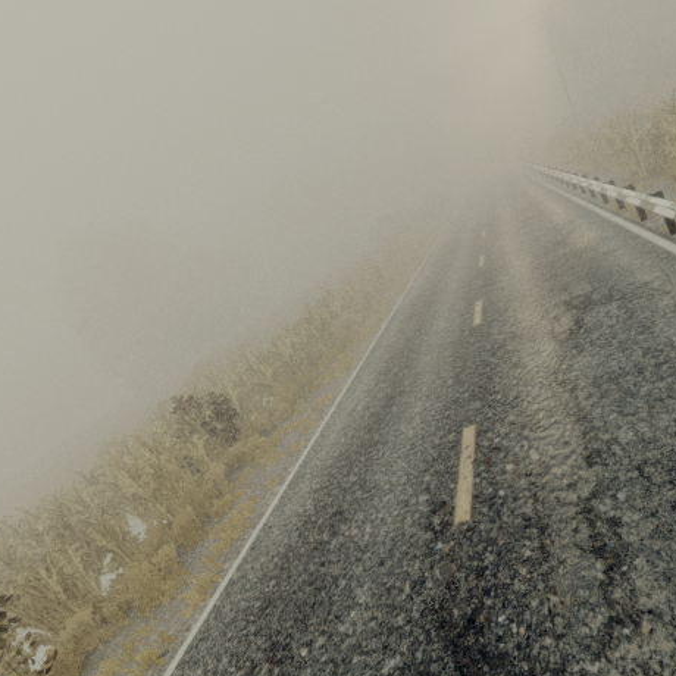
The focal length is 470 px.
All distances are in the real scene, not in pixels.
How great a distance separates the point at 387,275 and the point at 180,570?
20912 millimetres

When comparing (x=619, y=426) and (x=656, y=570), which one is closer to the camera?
(x=656, y=570)

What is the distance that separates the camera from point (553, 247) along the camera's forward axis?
38.9 ft

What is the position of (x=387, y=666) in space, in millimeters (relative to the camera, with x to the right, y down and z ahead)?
(378, 2467, 3436)

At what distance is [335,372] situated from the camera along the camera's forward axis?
14058mm

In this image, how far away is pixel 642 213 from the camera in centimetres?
1021

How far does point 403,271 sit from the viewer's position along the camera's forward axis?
88.9 ft

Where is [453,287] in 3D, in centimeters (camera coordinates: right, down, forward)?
(361, -155, 1431)

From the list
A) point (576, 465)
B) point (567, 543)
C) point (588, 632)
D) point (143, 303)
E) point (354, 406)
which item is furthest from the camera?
point (143, 303)

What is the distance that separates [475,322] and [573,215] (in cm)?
717

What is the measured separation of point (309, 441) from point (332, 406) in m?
1.18

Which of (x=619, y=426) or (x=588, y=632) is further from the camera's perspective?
(x=619, y=426)

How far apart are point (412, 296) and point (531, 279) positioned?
7.33 m

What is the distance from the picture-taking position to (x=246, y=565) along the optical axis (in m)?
6.38

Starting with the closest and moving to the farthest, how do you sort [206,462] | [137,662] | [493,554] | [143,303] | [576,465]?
[493,554] → [576,465] → [137,662] → [206,462] → [143,303]

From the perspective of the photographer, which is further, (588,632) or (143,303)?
(143,303)

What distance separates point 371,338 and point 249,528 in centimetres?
893

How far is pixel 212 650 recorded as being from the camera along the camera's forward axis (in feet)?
16.6

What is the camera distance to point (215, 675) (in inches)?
183

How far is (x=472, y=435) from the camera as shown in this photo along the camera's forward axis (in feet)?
18.7

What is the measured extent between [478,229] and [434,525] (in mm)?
20875

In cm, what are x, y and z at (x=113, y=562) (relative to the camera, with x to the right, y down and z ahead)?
(-422, 428, 925)

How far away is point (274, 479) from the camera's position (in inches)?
362
